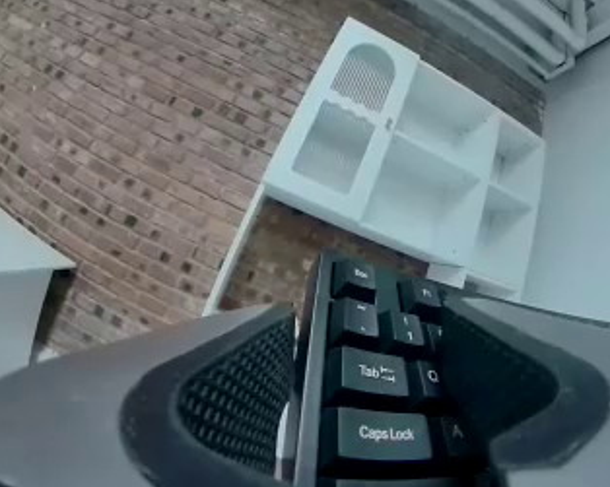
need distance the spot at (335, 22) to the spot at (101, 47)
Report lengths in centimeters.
106.4 cm or so.

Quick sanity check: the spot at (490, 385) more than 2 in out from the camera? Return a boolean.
true

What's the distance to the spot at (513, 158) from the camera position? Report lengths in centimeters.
110.0 cm from the camera.

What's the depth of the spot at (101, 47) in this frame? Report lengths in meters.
Maybe 0.974 m.

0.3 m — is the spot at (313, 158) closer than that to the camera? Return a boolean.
false

